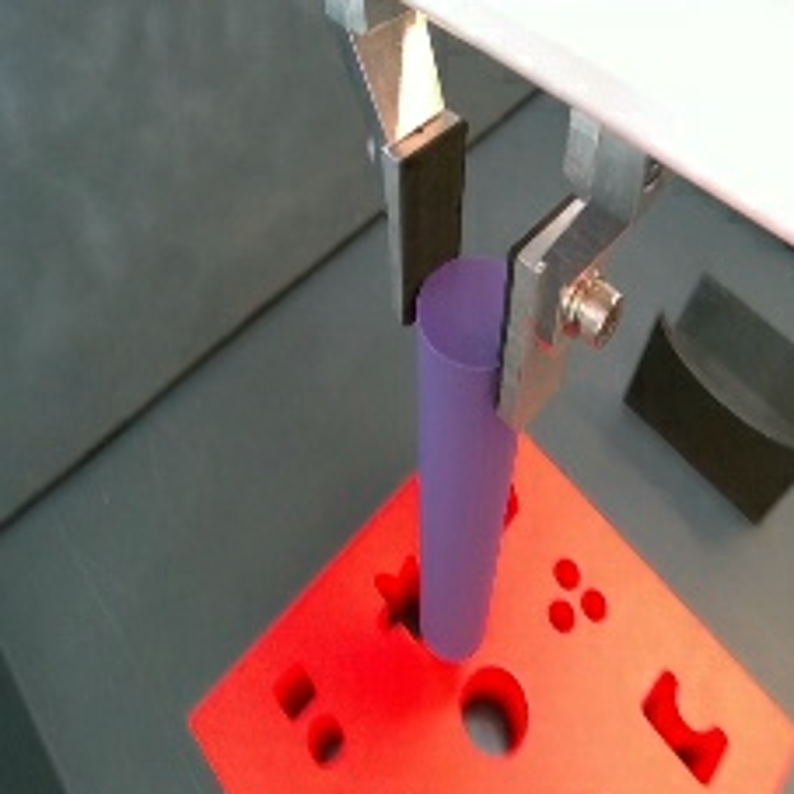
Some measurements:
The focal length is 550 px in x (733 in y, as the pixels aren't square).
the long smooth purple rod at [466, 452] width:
0.030 meters.
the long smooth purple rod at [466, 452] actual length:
0.157 meters.
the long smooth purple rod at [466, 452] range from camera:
0.173 meters.
